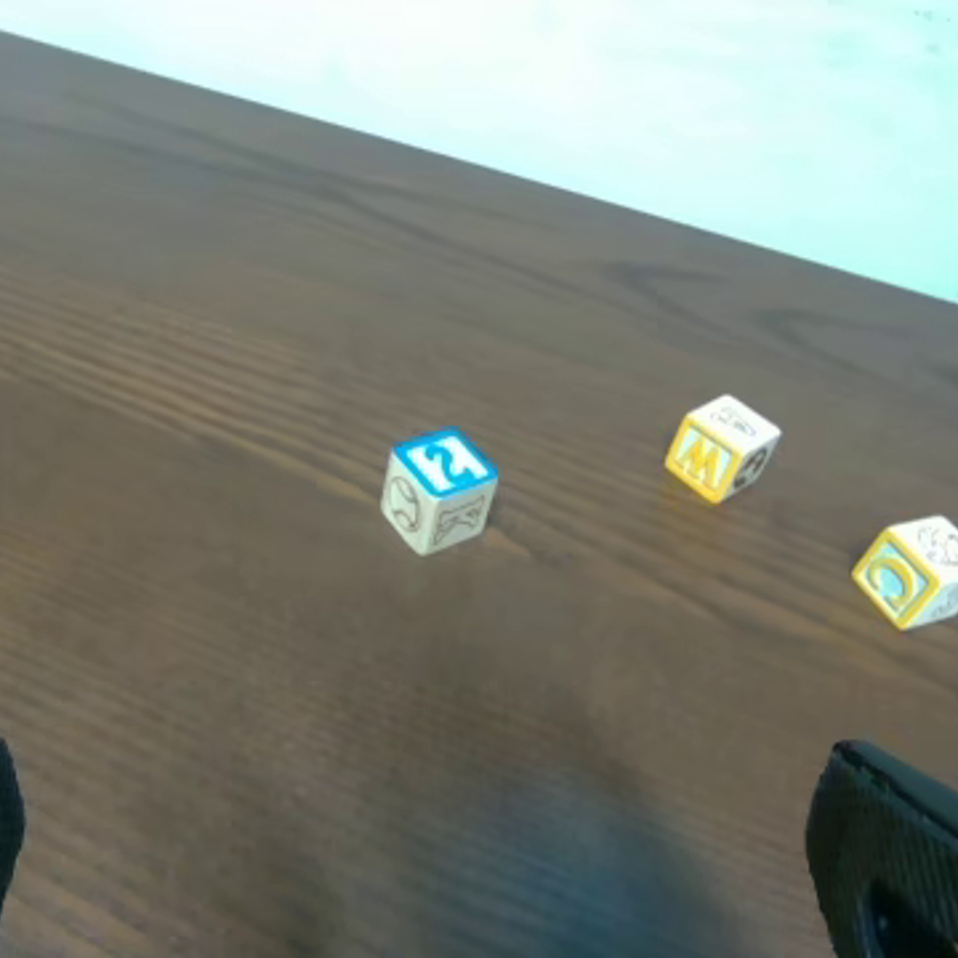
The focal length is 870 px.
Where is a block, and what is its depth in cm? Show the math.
Position in the image: (440, 480)
Endpoints: (385, 510), (495, 469)
Apparent span = sqrt((495 - 385)^2 + (510 - 469)^2) = 117 px
Actual span: about 4.3 cm
Distance = focal length * actual span / apparent span = 870 * 4.3 / 117 = 32.0 cm
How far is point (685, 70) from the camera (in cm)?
55.3
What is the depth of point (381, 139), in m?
0.599
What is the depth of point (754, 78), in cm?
54.4
